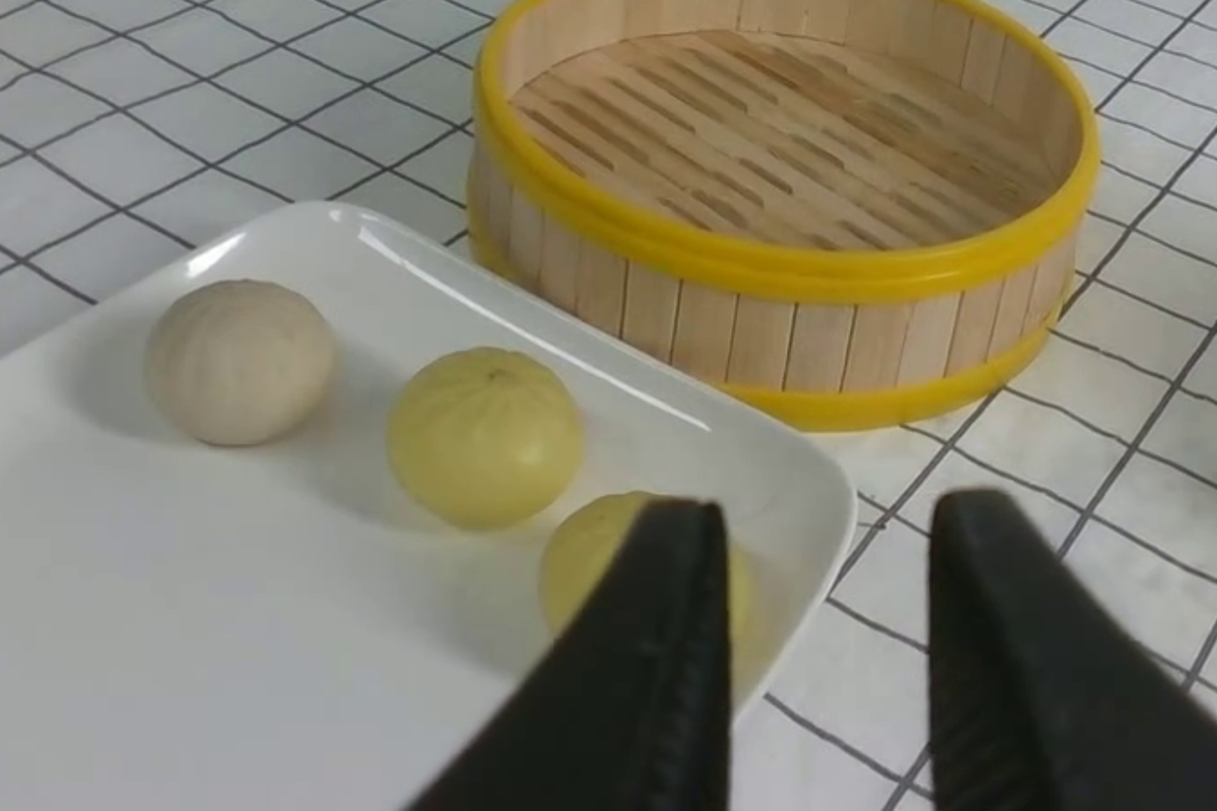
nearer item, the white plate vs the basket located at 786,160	The white plate.
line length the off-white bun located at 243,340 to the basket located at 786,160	21 cm.
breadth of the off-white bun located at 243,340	5 cm.
